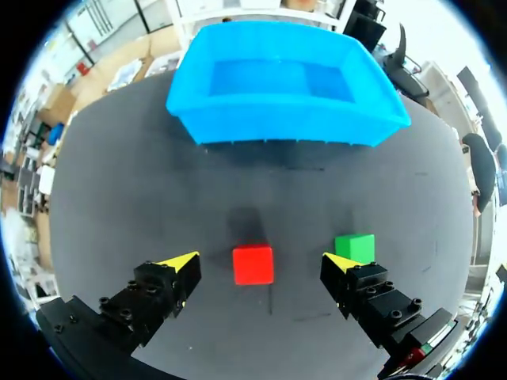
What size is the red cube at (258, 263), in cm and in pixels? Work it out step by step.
Physical span ≈ 3.1 cm
Opposite edges: (233, 265), (274, 263)
Apparent span = √((274 - 233)² + (265 - 263)²) = 41 px
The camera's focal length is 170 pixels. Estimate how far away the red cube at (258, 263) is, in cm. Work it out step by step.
Distance = focal length × physical span / apparent span = 170 × 3.1 / 41 = 12.9 cm
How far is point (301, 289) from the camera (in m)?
0.144
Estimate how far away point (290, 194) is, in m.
0.161
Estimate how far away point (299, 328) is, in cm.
13.5
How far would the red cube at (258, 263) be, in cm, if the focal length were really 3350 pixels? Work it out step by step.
Distance = focal length × physical span / apparent span = 3350 × 3.1 / 41 = 253.3 cm
